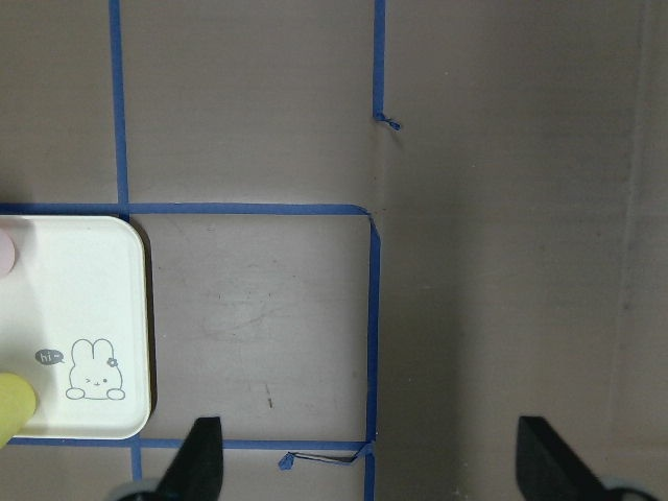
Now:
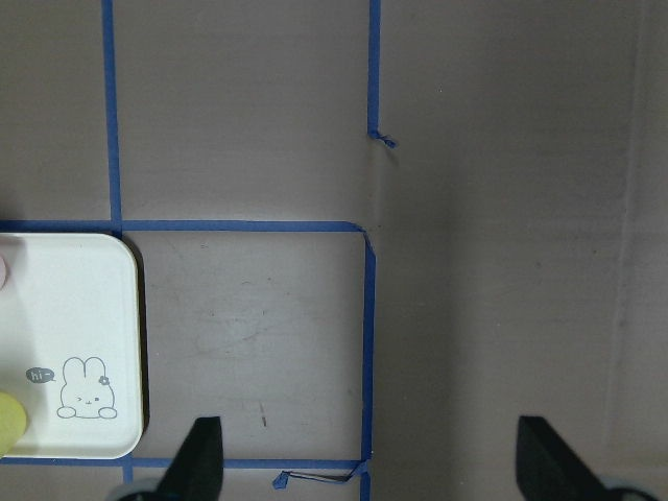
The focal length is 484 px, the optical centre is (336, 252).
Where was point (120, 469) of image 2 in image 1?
[128, 450]
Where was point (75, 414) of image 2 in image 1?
[84, 396]
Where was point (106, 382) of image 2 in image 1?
[115, 364]
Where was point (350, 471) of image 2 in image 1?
[355, 452]
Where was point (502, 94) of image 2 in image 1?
[507, 77]
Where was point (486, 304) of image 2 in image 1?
[491, 287]
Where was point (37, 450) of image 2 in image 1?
[46, 430]
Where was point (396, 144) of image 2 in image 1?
[401, 127]
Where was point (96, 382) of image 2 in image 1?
[104, 364]
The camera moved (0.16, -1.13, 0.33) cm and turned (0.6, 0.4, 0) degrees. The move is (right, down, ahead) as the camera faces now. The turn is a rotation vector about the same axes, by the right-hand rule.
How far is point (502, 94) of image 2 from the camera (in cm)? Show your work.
In image 1: (507, 77)
Lens distortion: small
Corrected for the turn = (507, 77) rotated by (-0.6, -0.4, 0) degrees = (503, 83)
Disparity in y = 83 - 94 = -11 px
Pixels from centre = 83 - 252 = -169 px
Depth = (focal length * move down - pixels from centre * move ahead) / disparity = (484 * (-1.13) - (-169) * 0.33) / (-11) = (-546.92 - (-55.77)) / (-11) = -491.15 / (-11) = 44.6 cm
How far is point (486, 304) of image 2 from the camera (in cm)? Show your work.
In image 1: (491, 287)
Lens distortion: small
Corrected for the turn = (491, 287) rotated by (-0.6, -0.4, 0) degrees = (487, 292)
Disparity in y = 292 - 304 = -12 px
Pixels from centre = 292 - 252 = 40 px
Depth = (focal length * move down - pixels from centre * move ahead) / disparity = (484 * (-1.13) - 40 * 0.33) / (-12) = (-546.92 - 13.2) / (-12) = -560.12 / (-12) = 46.7 cm
